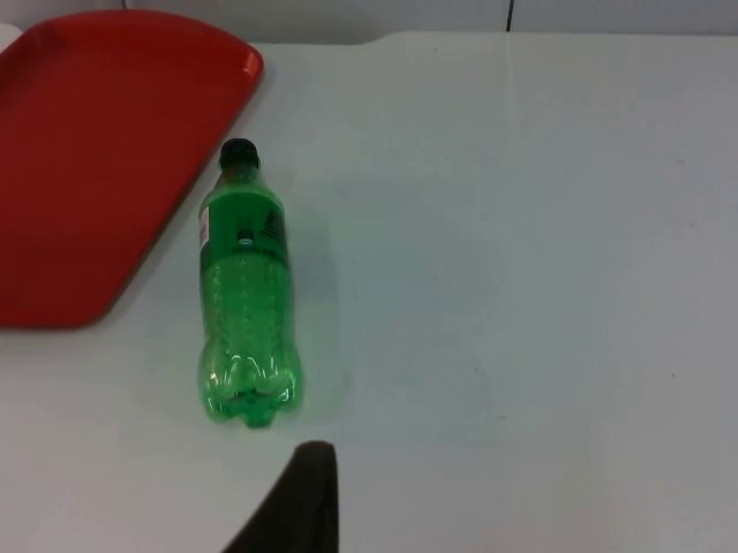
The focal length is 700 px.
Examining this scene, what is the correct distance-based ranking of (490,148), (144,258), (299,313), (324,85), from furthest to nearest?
(324,85) → (490,148) → (144,258) → (299,313)

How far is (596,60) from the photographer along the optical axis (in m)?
0.687

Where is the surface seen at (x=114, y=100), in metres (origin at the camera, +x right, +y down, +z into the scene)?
(-0.234, -0.181, 0.655)

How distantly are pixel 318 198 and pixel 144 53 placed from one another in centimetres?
27.6

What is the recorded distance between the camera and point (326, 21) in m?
0.730

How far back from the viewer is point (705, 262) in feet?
1.694

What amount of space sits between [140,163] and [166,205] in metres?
0.064

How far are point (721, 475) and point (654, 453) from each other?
0.123 feet

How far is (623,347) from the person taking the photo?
1.540ft

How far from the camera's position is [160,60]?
69.6cm

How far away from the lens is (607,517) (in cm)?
39.5

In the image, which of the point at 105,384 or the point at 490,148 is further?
the point at 490,148

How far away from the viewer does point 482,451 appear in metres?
0.423

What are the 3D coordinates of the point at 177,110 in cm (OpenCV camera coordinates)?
(-17.4, -17.1, 64.4)

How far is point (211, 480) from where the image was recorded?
415 millimetres

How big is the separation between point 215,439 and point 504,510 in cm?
17.7

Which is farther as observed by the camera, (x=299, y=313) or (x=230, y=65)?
(x=230, y=65)

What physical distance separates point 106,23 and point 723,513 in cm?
67.7

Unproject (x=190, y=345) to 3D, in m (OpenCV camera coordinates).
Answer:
(-0.120, 0.033, 0.479)

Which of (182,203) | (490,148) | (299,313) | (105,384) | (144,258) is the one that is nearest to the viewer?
(105,384)

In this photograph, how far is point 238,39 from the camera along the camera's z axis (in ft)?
2.212

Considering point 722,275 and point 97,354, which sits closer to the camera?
point 97,354

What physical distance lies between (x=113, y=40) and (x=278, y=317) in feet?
1.403
